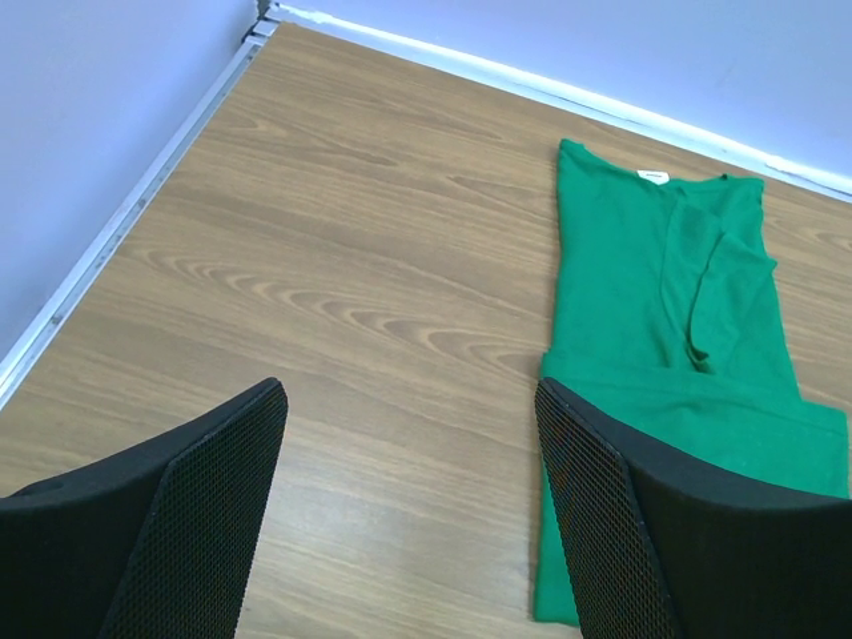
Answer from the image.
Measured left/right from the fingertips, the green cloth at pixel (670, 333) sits two hundred ten millimetres right.
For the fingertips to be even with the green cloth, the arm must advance one hundred ninety millimetres.
